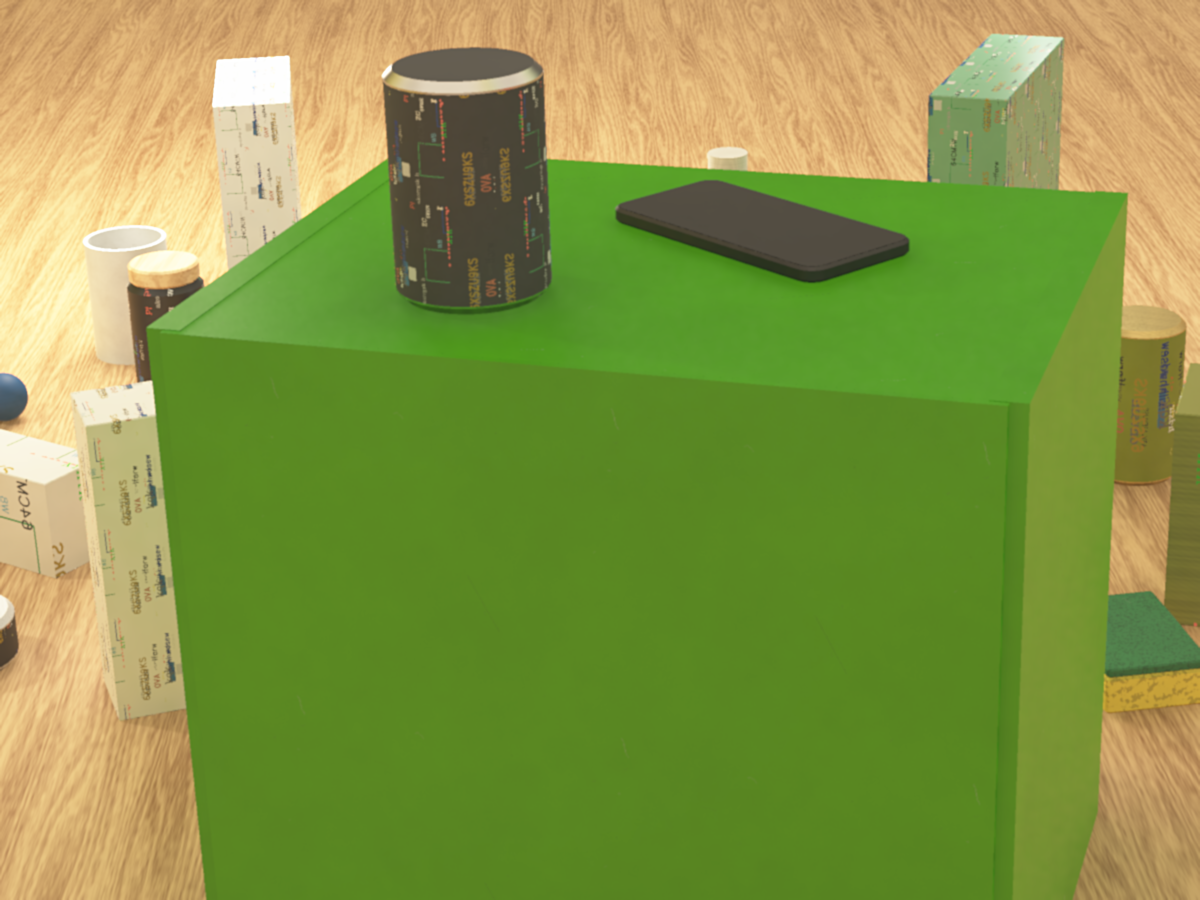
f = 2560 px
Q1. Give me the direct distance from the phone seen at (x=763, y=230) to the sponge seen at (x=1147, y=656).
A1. ~0.47 meters

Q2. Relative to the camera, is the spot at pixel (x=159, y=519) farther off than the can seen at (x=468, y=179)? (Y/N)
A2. Y

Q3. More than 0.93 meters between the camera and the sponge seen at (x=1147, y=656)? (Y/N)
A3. Y

